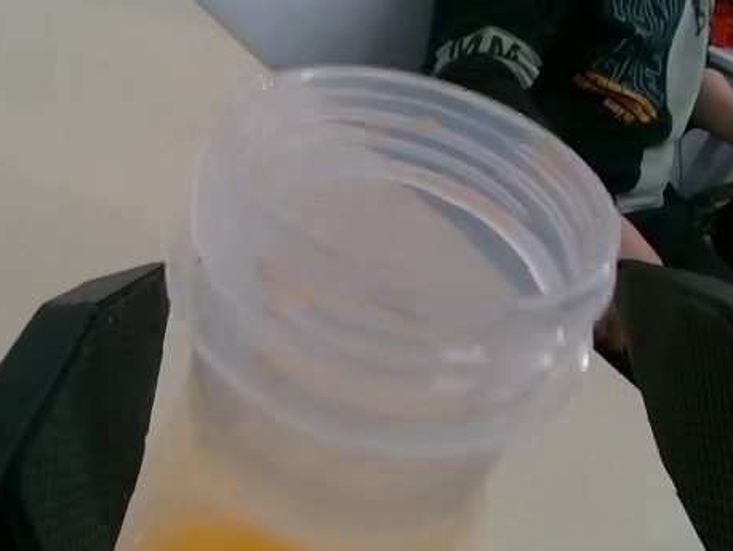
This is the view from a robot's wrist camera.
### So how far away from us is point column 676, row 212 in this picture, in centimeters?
89.4 cm

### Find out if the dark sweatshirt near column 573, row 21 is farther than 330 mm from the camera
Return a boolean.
true

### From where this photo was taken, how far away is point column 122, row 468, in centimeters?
7.9 cm

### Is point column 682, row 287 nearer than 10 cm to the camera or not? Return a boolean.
true

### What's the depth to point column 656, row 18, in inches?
31.1 in

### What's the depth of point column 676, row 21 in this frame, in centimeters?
81.8 cm

